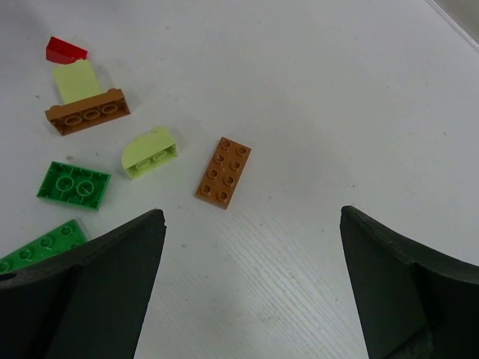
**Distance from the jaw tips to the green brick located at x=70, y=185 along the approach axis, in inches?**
3.3 in

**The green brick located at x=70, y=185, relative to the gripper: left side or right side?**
Left

